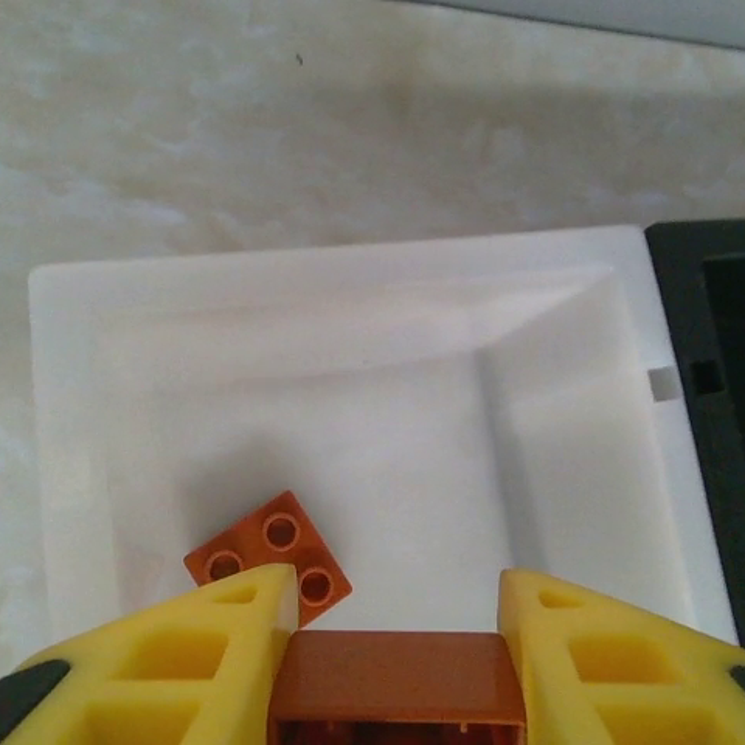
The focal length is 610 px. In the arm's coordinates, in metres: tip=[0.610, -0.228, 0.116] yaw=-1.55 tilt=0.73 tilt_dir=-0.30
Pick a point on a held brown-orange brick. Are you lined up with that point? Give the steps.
Held brown-orange brick: at (393, 685)
Going straight down, the gripper lands at: (396, 600)
Offset right in the image ≈ -0.005 m
Offset up in the image ≈ -0.008 m
Image right, in the arm's axes = (cos(yaw), sin(yaw)) = (cos(-1.55), sin(-1.55)) = (0.021, -1.000)
Image up, in the arm's axes = (-sin(yaw), cos(yaw)) = (1.000, 0.021)
Move = offset right × image right + offset up × image up = -0.005 × (0.021, -1.000) + (-0.008) × (1.000, 0.021) = (-0.008, 0.005) m
Target = tip + move = (0.610, -0.228) + (-0.008, 0.005) = (0.602, -0.223) m
Distance to move = √((-0.008)² + 0.005²) = 0.009 m
Lined up (within 0.02 m)? 0.009 < 0.02, so yes
